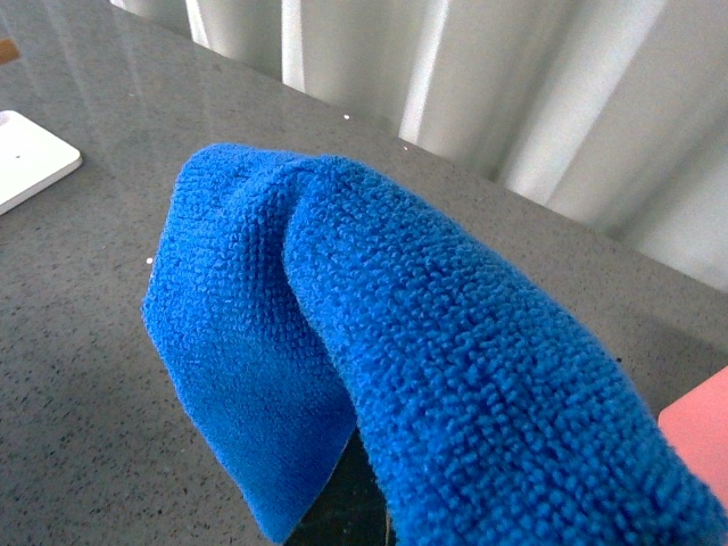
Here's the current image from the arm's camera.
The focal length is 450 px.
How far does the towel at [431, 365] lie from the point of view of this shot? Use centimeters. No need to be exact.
6 centimetres
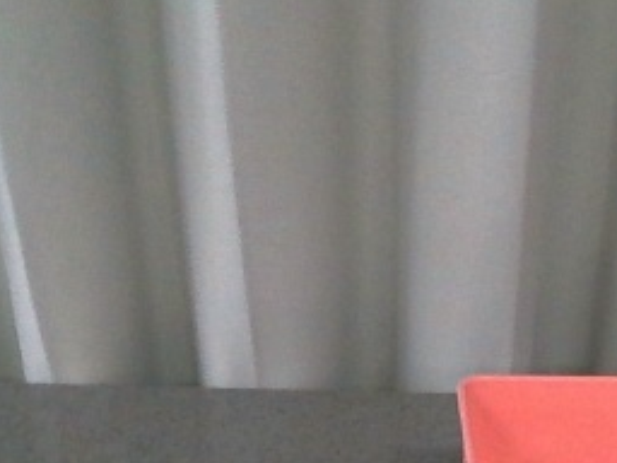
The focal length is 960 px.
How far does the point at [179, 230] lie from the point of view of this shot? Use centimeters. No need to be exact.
71 centimetres
